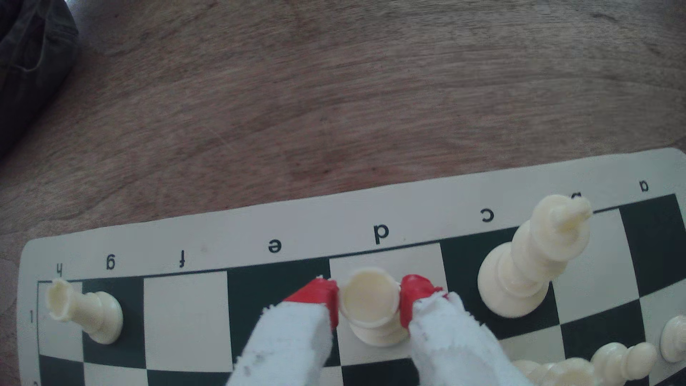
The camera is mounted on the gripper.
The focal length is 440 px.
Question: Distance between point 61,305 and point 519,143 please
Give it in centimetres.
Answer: 18.3 cm

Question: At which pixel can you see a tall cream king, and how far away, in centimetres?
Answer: 534,259, 9.9 cm

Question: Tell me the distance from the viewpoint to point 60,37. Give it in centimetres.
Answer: 19.1 cm

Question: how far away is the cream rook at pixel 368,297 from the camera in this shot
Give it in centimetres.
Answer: 11.8 cm

